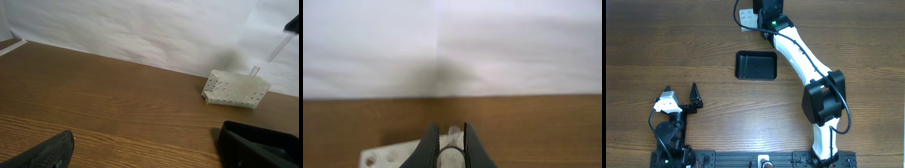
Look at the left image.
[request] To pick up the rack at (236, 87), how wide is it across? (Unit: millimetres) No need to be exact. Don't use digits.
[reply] one hundred one millimetres
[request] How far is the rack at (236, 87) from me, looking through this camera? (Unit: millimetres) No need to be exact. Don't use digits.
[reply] four hundred forty-seven millimetres
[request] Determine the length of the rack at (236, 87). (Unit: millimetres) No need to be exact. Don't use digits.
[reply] one hundred seventy-seven millimetres
